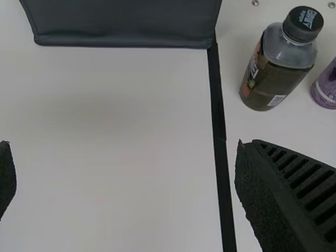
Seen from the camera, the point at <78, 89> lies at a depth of 49.8 cm.
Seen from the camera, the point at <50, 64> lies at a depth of 51.4 cm.
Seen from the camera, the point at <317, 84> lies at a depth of 50.5 cm.
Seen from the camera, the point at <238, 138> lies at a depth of 48.2 cm.
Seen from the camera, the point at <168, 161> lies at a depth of 45.9 cm.
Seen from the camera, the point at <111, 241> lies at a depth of 40.7 cm.
